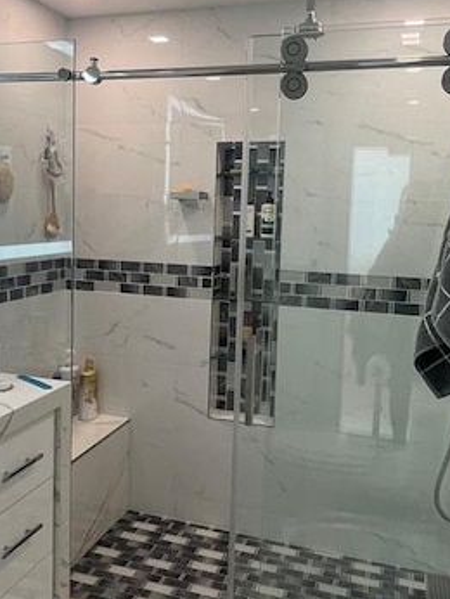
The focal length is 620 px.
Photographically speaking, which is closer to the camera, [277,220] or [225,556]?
[277,220]

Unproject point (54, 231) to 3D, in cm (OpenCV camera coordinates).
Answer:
(-74, -30, 261)

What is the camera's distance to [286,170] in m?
2.24

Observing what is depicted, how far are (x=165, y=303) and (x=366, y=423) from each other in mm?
1097

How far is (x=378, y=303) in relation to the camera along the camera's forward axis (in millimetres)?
2270

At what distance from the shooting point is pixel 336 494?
2342 millimetres

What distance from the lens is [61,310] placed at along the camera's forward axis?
100 inches

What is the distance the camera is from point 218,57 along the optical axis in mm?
2730

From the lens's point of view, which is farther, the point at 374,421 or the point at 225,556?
the point at 225,556

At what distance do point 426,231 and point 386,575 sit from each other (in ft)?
4.07

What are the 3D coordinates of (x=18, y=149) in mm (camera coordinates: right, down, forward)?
(-805, -585, 2318)

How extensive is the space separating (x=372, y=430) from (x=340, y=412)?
13 cm

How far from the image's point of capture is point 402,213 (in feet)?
7.15

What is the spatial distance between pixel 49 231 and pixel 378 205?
1.35m

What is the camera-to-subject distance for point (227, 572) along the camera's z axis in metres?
2.42

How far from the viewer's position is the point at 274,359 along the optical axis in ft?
7.67

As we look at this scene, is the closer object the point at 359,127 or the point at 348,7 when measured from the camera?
the point at 359,127

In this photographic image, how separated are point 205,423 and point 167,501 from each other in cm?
45

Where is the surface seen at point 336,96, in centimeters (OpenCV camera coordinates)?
(38, -71, 213)

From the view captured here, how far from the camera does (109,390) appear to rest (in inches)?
121

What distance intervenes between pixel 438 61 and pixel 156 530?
2304 mm
